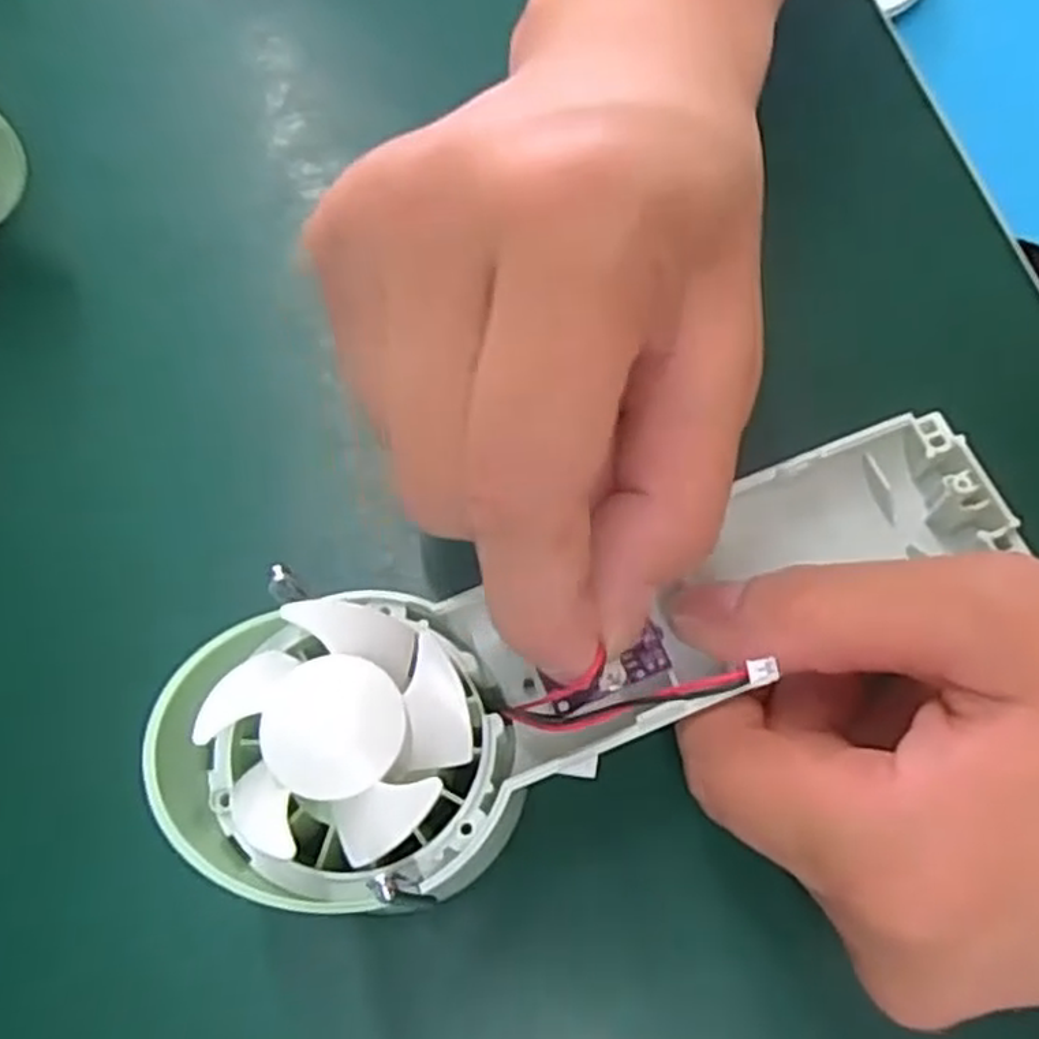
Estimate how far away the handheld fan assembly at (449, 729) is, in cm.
18.5
